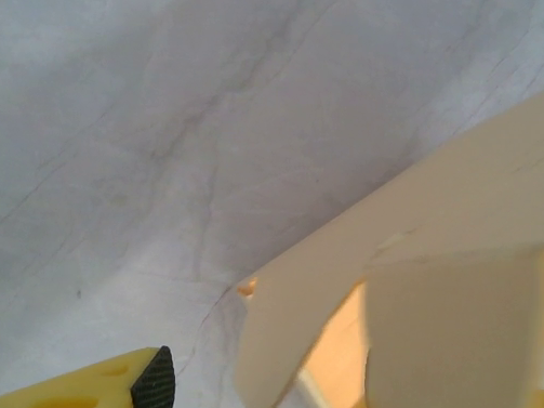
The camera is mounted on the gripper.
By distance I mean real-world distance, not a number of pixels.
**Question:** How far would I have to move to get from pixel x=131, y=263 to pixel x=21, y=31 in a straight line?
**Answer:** 0.145 m.

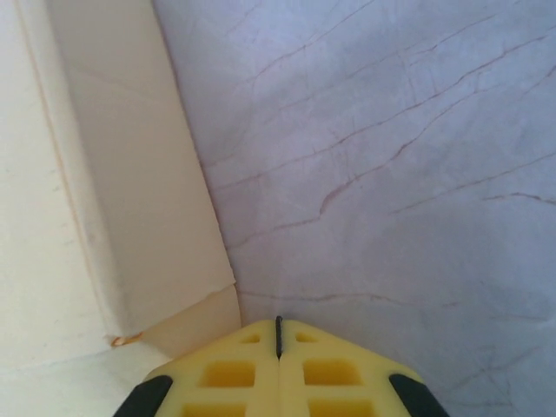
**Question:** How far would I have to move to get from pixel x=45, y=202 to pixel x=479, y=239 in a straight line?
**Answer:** 0.091 m.

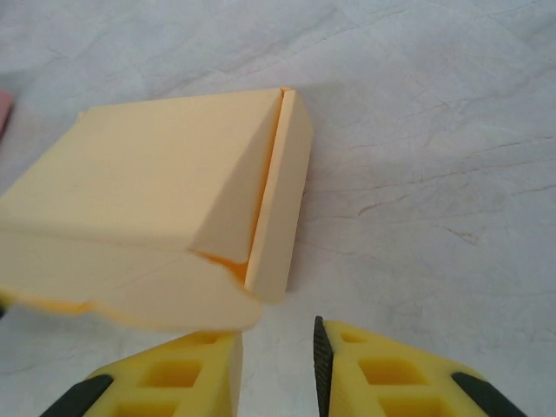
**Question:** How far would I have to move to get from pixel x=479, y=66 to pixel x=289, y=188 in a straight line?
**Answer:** 0.133 m.

